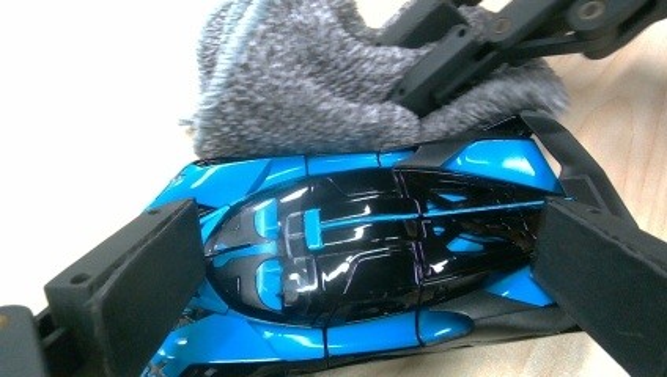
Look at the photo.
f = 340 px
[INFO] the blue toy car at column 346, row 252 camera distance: 8.7 centimetres
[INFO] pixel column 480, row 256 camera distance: 9.2 centimetres
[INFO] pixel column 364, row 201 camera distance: 9.3 centimetres
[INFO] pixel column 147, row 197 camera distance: 13.1 centimetres
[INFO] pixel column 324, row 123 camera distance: 10.9 centimetres
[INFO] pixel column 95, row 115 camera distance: 15.0 centimetres
